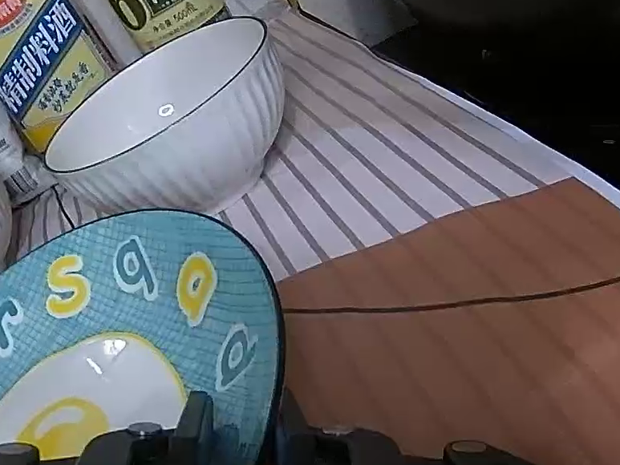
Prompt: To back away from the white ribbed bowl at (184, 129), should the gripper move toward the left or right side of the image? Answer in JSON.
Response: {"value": "right"}

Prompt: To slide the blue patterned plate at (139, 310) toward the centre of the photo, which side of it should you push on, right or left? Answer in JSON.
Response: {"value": "left"}

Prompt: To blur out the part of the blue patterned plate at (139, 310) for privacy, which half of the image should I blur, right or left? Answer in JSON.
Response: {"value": "left"}

